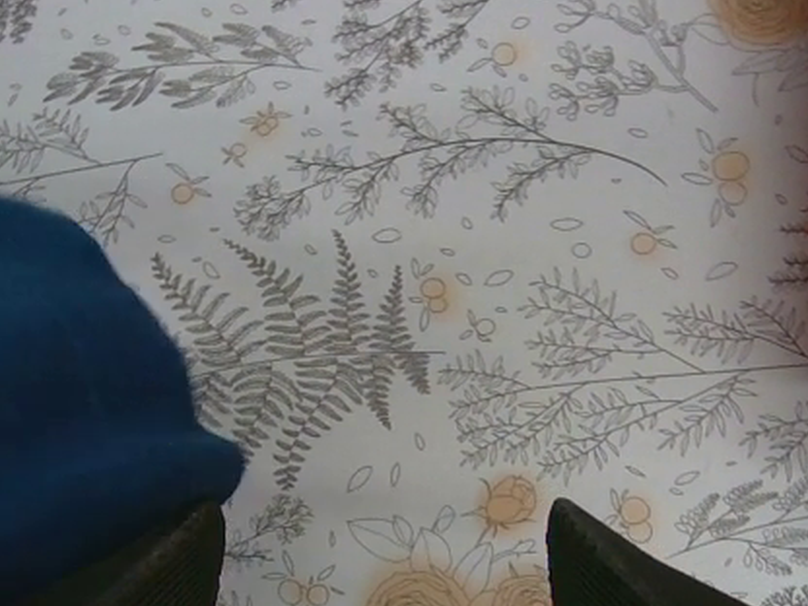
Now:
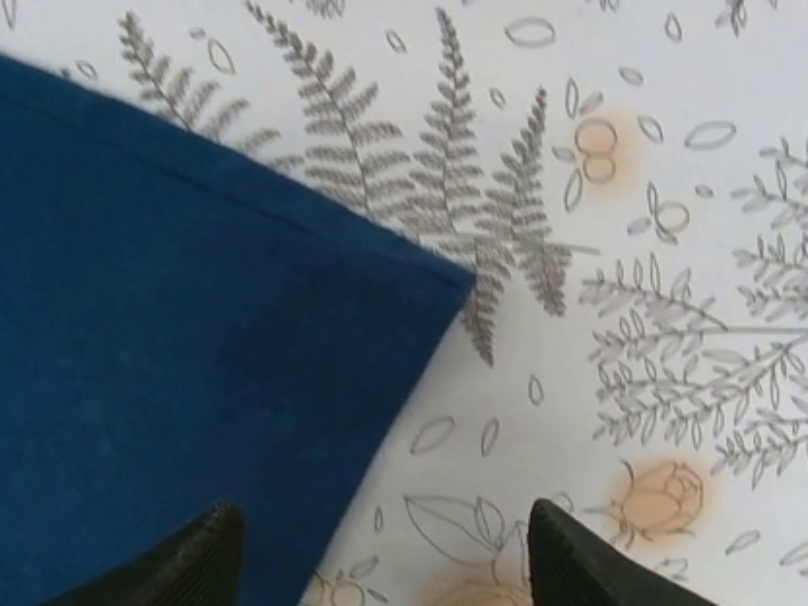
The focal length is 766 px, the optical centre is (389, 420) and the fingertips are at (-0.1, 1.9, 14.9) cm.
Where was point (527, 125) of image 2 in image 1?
[392, 286]
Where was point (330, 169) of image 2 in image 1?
[280, 325]
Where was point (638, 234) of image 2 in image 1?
[466, 339]
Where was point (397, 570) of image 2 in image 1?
[348, 571]
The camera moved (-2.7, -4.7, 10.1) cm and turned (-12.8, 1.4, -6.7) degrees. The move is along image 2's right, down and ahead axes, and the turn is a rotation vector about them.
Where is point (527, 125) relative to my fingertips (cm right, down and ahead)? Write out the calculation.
Match in image 1: (392, 286)
Lens distortion: small
Corrected for the turn = (392, 286) rotated by (12.8, -1.4, 6.7) degrees = (400, 100)
Shift in x = 400 - 527 = -127 px
Pixels from centre = 400 - 389 = 11 px
Depth = (focal length * move right - pixels from centre * move ahead) / shift = (766 * (-2.7) - 11 * 10.1) / (-127) = (-2068.2 - 111.1) / (-127) = -2179.3 / (-127) = 17.2 cm
Right of the camera = (x - centre x) * depth / focal length = (527 - 389) * 17.2 / 766 = 3.1 cm
Down from the camera = (y - centre y) * depth / focal length = (125 - 420) * 17.2 / 766 = -6.6 cm
Offset = (right, down, depth) - fingertips = (3.1, -6.6, 17.2) - (-0.1, 1.9, 14.9) = (3.2, -8.5, 2.3) cm
Between the fingers? no
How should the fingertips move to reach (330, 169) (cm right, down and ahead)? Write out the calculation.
Match in image 1: (280, 325)
Lens distortion: small
Corrected for the turn = (280, 325) rotated by (12.8, -1.4, 6.7) degrees = (277, 128)
Shift in x = 277 - 330 = -53 px
Pixels from centre = 277 - 389 = -112 px
Depth = (focal length * move right - pixels from centre * move ahead) / shift = (766 * (-2.7) - (-112) * 10.1) / (-53) = (-2068.2 - (-1131.2)) / (-53) = -937 / (-53) = 17.7 cm
Right of the camera = (x - centre x) * depth / focal length = (330 - 389) * 17.7 / 766 = -1.4 cm
Down from the camera = (y - centre y) * depth / focal length = (169 - 420) * 17.7 / 766 = -5.8 cm
Offset = (right, down, depth) - fingertips = (-1.4, -5.8, 17.7) - (-0.1, 1.9, 14.9) = (-1.3, -7.7, 2.8) cm
Between the fingers? no
